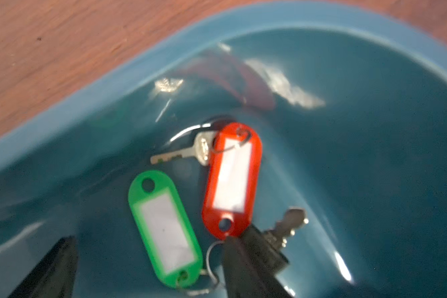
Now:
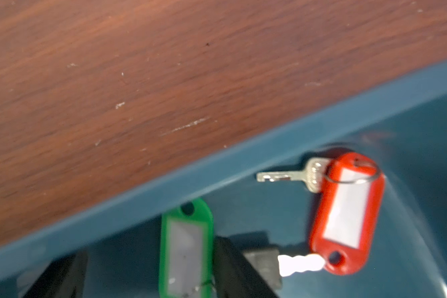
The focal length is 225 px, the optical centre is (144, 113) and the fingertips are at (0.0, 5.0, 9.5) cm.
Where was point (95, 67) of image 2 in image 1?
out of view
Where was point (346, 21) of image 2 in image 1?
out of view
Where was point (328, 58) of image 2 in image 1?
[153, 29]
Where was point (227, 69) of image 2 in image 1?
[61, 60]
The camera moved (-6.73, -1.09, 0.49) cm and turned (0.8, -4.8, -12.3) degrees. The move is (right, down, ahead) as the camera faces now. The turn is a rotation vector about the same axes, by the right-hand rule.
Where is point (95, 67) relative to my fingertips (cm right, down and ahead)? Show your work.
In image 1: out of view, so can't triangulate
Depth by eye ≈ 11.6 cm
Right of the camera ≈ -2.6 cm
Down from the camera ≈ -2.2 cm
Offset = (right, down, depth) - fingertips = (-2.6, -2.2, 11.6) - (0.0, 5.0, 9.5) = (-2.6, -7.2, 2.1) cm
If I closed now, would that point be between the fingertips? no
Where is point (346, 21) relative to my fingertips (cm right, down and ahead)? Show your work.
In image 1: out of view, so can't triangulate
Depth by eye ≈ 10.9 cm
Right of the camera ≈ 9.8 cm
Down from the camera ≈ -4.2 cm
Offset = (right, down, depth) - fingertips = (9.8, -4.2, 10.9) - (0.0, 5.0, 9.5) = (9.8, -9.2, 1.4) cm
If I closed now, would that point be between the fingertips? no
